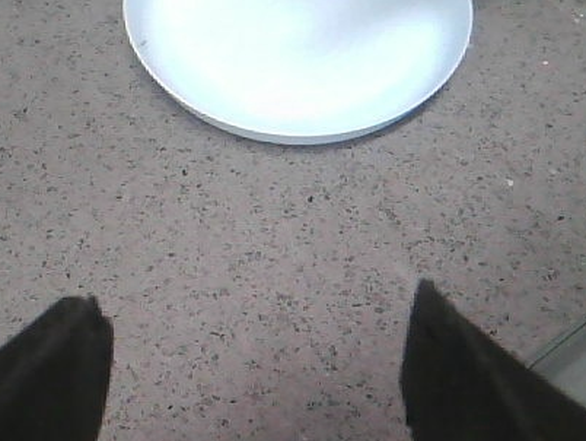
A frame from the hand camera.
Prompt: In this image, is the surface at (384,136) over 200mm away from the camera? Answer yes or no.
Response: Yes.

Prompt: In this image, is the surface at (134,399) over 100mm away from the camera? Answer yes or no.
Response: Yes.

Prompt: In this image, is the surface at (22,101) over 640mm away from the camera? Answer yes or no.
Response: No.

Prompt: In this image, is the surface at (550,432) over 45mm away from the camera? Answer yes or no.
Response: Yes.

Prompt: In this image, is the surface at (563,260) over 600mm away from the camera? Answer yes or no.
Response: No.

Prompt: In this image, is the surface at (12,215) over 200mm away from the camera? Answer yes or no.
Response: Yes.

